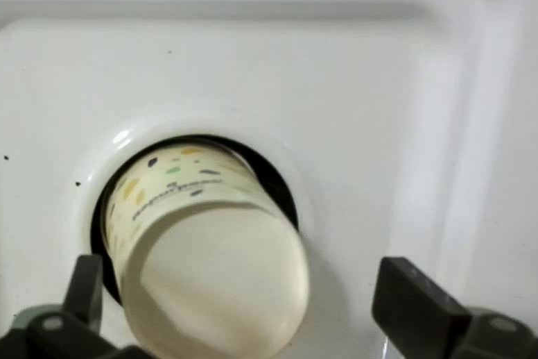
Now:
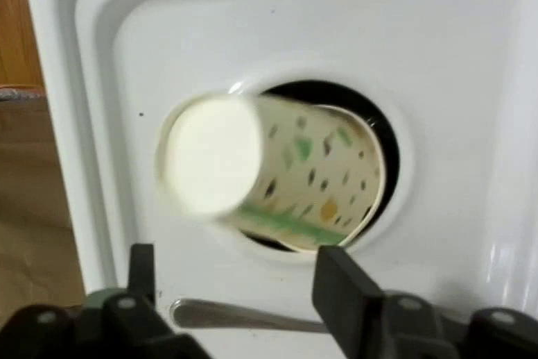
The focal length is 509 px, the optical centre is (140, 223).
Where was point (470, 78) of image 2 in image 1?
[368, 150]
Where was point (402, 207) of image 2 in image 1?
hidden
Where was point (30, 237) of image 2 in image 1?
out of view
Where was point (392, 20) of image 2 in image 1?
[294, 79]
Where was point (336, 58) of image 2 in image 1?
[234, 114]
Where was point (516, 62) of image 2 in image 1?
[413, 137]
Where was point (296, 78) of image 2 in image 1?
[189, 132]
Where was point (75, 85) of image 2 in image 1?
out of view
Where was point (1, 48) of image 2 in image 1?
out of view
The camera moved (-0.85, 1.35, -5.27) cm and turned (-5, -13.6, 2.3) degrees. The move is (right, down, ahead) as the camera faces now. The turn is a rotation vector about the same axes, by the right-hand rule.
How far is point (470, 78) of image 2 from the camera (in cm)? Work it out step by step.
Same point in image 1: (368, 150)
Lens distortion: small
Corrected for the turn = (368, 150) rotated by (5, 13.6, -2.3) degrees = (536, 75)
Shift in x = 536 - 470 = 66 px
Pixels from centre = 536 - 140 = 396 px
Depth = (focal length * move right - pixels from centre * move ahead) / shift = (509 * (-0.85) - 396 * (-5.27)) / 66 = (-432.65 - (-2086.92)) / 66 = 1654.27 / 66 = 25.1 cm
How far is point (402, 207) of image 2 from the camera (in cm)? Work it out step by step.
Same point in image 1: hidden, so can't triangulate
Estimated depth ≈ 28.4 cm
